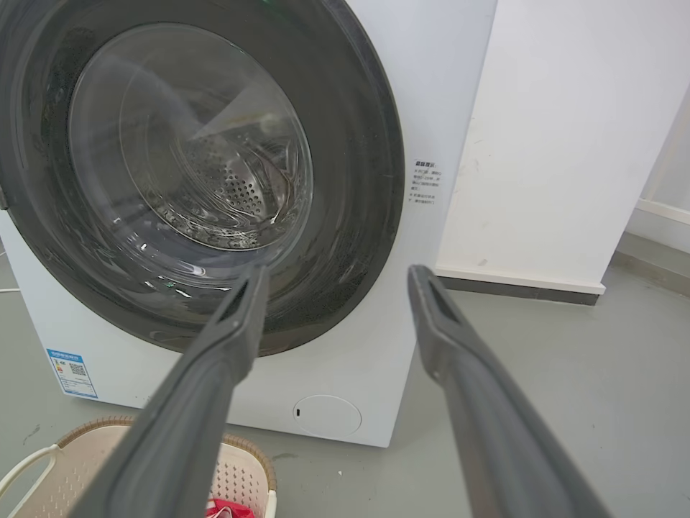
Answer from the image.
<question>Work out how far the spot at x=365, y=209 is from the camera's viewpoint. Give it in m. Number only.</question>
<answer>0.390</answer>
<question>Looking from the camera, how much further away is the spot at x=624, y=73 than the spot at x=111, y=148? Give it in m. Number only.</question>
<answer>0.428</answer>
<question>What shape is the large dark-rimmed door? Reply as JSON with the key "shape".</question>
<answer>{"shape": "round"}</answer>
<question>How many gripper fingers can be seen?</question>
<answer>Two gripper fingers can be seen.</answer>
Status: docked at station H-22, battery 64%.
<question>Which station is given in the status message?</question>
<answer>Station H-22</answer>
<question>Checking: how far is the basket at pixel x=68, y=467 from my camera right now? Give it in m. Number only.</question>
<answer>0.466</answer>
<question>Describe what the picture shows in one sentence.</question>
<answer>A gripper is reaching toward a white front-loading washing machine on a grey floor, with a light-coloured perforated basket holding something red in front of it.</answer>
